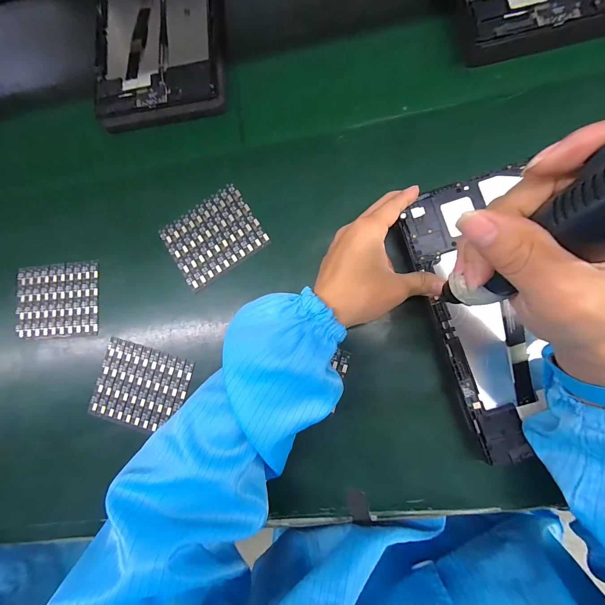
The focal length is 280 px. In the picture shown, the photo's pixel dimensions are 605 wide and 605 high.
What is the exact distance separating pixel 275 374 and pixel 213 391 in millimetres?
55

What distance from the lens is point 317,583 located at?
0.20 metres

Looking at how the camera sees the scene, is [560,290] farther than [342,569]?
No

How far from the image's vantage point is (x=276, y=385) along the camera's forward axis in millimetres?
201

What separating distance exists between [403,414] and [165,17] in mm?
532

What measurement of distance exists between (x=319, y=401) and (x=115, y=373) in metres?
0.23

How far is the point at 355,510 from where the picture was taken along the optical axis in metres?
0.26

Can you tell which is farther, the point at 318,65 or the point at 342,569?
the point at 318,65

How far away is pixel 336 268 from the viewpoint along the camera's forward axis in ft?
0.72

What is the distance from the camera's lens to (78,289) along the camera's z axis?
1.020 ft

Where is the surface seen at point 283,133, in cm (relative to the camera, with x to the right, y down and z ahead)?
(-2.2, -19.1, 31.8)

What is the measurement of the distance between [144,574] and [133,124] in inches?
15.94

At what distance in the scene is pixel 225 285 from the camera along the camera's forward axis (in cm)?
29.8

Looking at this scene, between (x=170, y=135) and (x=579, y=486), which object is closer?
(x=579, y=486)

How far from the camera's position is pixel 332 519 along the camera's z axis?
0.870 feet

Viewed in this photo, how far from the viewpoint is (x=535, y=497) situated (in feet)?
0.78

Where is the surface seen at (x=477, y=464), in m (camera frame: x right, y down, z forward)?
(0.155, 0.144, 0.249)

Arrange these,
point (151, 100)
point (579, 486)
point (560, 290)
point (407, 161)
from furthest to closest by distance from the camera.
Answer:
1. point (151, 100)
2. point (407, 161)
3. point (579, 486)
4. point (560, 290)

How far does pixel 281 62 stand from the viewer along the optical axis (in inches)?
13.13

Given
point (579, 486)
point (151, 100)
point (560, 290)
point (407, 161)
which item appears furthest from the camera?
point (151, 100)

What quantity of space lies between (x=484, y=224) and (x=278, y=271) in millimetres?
202

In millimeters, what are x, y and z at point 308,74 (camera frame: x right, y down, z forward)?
(7, -265, 327)

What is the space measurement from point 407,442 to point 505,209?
0.22 m
